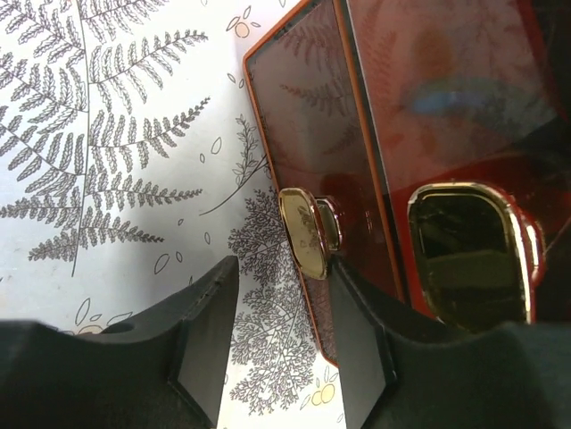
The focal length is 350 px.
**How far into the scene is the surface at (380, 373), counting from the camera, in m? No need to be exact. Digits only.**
0.06

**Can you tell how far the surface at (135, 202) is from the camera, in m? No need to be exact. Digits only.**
0.15

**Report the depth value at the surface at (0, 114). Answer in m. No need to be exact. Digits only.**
0.13

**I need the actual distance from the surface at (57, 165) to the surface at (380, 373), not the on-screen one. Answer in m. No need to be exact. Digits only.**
0.14

